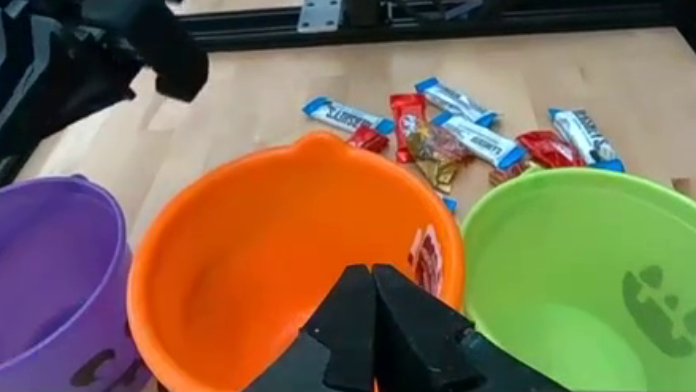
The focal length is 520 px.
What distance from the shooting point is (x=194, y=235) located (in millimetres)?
301

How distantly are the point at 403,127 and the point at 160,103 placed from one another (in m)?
0.290

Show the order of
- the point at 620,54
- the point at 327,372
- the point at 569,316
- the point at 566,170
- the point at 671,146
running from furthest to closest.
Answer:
the point at 620,54 → the point at 671,146 → the point at 569,316 → the point at 566,170 → the point at 327,372

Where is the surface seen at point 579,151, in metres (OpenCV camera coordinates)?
(0.205, -0.039, 0.466)

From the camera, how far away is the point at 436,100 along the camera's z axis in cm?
53.9

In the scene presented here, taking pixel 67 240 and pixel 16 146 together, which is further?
pixel 67 240

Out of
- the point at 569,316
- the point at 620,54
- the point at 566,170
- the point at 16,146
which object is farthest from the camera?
the point at 620,54

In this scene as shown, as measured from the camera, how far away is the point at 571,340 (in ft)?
1.155

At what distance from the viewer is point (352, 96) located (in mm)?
575

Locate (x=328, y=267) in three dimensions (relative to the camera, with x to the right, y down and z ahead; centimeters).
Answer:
(-1.4, 5.1, 36.4)

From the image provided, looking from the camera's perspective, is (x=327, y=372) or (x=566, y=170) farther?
(x=566, y=170)

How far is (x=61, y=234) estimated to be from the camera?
36.6 cm

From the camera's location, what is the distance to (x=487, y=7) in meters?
0.619

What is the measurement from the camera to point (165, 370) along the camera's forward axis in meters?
0.215

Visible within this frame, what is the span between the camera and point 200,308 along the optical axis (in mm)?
305

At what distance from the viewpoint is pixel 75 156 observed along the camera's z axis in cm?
54.2

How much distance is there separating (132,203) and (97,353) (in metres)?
0.220

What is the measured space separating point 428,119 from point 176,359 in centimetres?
37.0

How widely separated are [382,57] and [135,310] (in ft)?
1.530

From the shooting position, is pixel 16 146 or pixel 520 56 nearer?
pixel 16 146

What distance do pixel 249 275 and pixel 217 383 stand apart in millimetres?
77

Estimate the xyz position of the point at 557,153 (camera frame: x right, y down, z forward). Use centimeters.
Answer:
(18.3, -3.7, 46.1)

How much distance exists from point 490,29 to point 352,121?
0.228 m
